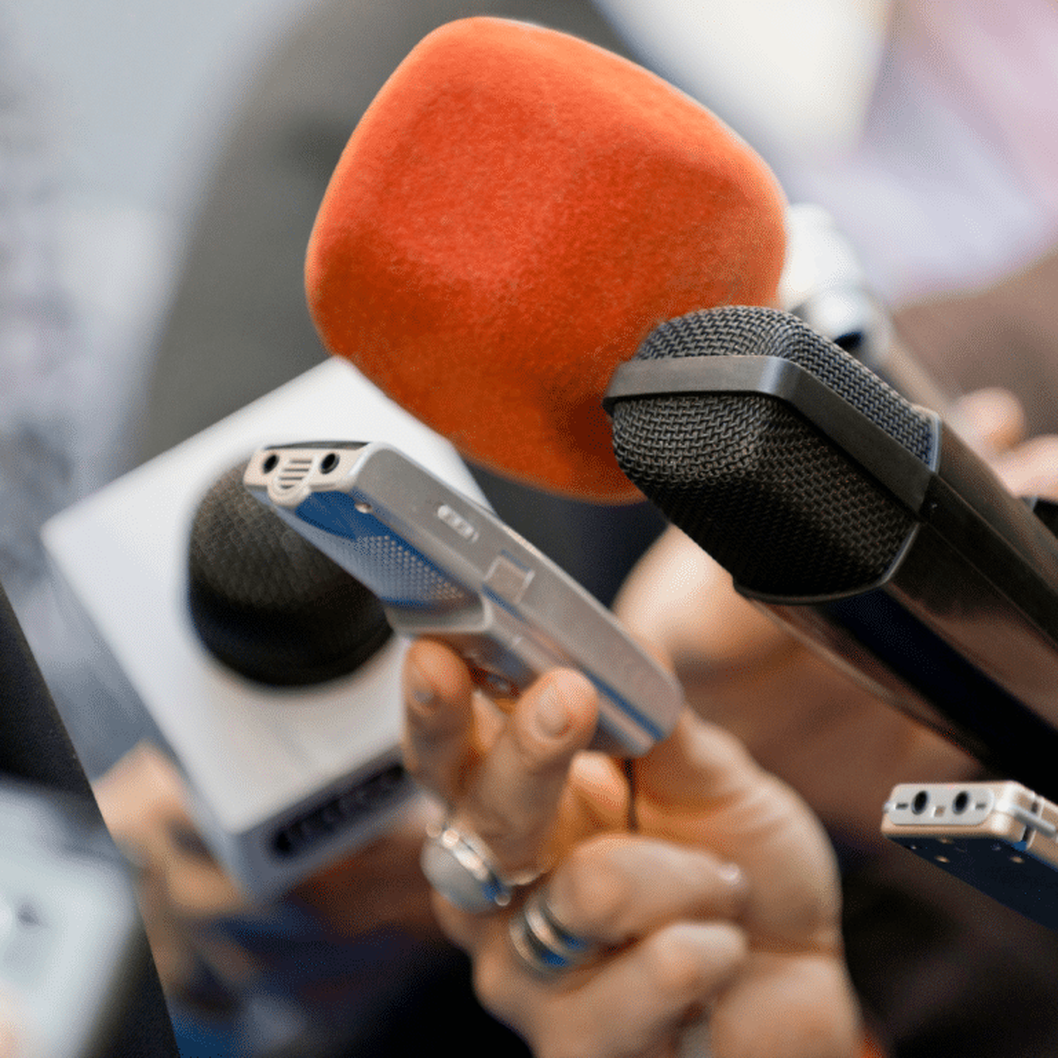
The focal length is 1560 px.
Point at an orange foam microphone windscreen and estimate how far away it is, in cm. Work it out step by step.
Position in the image: (529, 241)
Opposite edges: (368, 374), (699, 105)
Size in pixels = sqrt((699 - 368)^2 + (374 - 105)^2) = 427 px
True size: about 7.9 cm
Depth = focal length * true size / size in pixels = 1560 * 7.9 / 427 = 28.9 cm
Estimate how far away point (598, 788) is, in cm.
38.8
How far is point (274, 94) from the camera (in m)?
0.48
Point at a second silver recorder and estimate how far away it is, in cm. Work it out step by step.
Position in the image: (463, 582)
Opposite edges: (261, 449), (674, 722)
Size in pixels = sqrt((674 - 261)^2 + (722 - 449)^2) = 495 px
True size: about 9.7 cm
Depth = focal length * true size / size in pixels = 1560 * 9.7 / 495 = 30.6 cm
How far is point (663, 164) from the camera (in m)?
0.28
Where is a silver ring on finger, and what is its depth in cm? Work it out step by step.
Position in the image: (467, 869)
Opposite edges: (426, 842), (510, 898)
Size in pixels = sqrt((510 - 426)^2 + (898 - 842)^2) = 101 px
True size: about 2.3 cm
Depth = focal length * true size / size in pixels = 1560 * 2.3 / 101 = 35.5 cm
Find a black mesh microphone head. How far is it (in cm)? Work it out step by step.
Position in the image: (769, 459)
Opposite edges: (642, 346), (887, 566)
Size in pixels = sqrt((887 - 642)^2 + (566 - 346)^2) = 329 px
True size: about 5.6 cm
Depth = focal length * true size / size in pixels = 1560 * 5.6 / 329 = 26.6 cm
